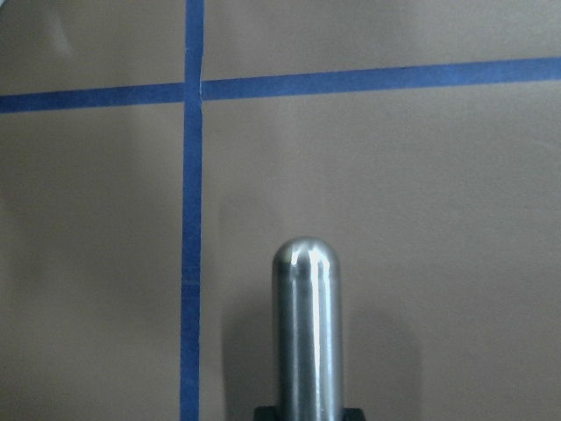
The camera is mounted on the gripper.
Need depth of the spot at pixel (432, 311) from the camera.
around 17.4 cm
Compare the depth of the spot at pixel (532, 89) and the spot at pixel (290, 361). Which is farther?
the spot at pixel (532, 89)
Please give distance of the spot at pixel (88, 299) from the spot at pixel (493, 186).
around 19.8 cm
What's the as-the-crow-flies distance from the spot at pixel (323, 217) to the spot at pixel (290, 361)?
around 6.9 cm
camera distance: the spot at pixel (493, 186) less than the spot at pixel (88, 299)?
yes
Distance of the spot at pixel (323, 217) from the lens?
around 18.5 cm
